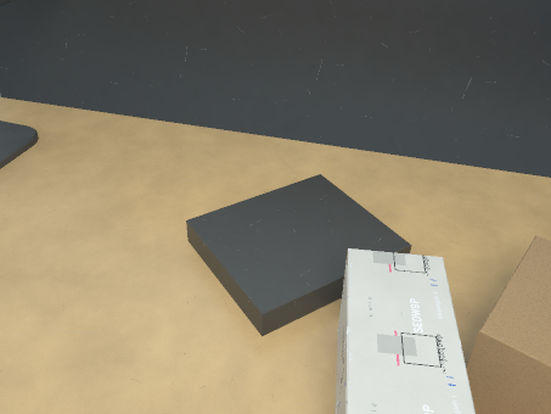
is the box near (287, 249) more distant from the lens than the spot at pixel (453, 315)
Yes.

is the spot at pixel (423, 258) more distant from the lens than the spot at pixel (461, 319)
No.

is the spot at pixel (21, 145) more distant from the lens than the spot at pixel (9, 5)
No.

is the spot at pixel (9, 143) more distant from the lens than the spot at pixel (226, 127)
No.

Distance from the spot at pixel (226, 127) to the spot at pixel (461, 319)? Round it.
19 inches.

